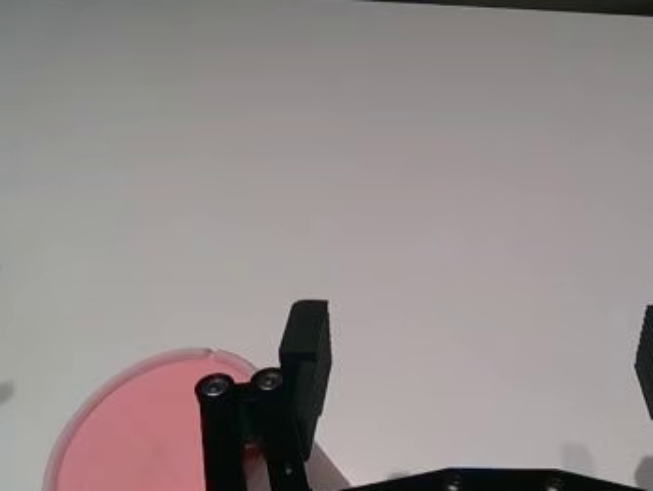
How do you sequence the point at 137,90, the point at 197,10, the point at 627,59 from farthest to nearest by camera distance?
the point at 197,10 > the point at 137,90 > the point at 627,59

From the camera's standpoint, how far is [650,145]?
30.5 cm

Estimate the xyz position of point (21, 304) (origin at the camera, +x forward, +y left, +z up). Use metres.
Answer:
(0.346, 0.132, -0.026)

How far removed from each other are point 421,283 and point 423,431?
0.065 metres

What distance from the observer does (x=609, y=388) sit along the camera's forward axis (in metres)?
0.232

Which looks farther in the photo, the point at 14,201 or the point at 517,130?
the point at 14,201

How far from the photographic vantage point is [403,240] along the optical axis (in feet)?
1.009

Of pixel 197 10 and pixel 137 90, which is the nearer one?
pixel 137 90

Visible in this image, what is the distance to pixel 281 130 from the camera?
38.9 cm

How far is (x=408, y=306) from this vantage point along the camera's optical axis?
28.2 cm

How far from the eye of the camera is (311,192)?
346 mm

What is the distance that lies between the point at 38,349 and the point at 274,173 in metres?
0.127

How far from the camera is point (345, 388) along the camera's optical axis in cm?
26.4

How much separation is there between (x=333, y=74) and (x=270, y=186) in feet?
0.301

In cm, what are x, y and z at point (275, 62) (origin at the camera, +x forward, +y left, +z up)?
(43.9, 2.8, 10.7)

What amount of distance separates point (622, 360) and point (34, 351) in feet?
0.766

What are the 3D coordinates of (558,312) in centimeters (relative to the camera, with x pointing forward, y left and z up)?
(25.9, -8.4, -2.4)

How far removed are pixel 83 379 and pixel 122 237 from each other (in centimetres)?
8.0

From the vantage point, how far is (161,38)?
1.627 feet

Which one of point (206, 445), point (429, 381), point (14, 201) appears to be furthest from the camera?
point (14, 201)

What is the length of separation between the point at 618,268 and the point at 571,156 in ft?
0.228

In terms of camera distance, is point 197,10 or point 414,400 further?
point 197,10

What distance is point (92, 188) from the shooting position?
0.396 m
